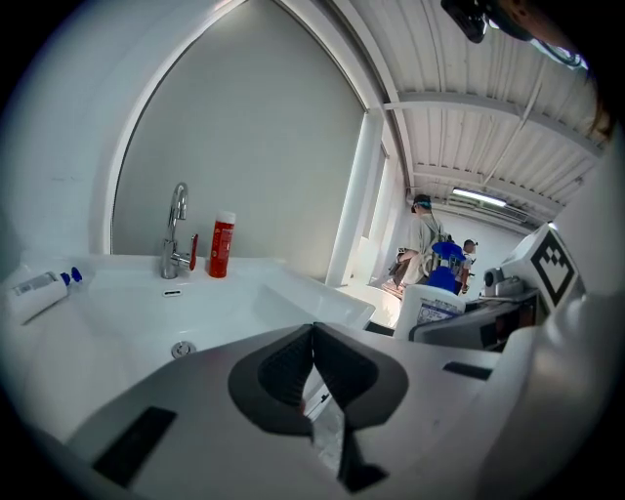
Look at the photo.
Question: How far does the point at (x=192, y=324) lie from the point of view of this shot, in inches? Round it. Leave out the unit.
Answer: 13

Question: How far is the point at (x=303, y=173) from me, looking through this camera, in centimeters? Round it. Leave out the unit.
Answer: 88

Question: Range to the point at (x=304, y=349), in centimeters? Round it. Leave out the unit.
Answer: 9

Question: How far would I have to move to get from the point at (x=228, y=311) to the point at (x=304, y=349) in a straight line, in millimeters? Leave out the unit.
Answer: 455

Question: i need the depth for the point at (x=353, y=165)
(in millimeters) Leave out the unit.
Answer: 1341

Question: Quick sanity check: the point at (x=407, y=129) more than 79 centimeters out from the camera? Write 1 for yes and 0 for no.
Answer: 1

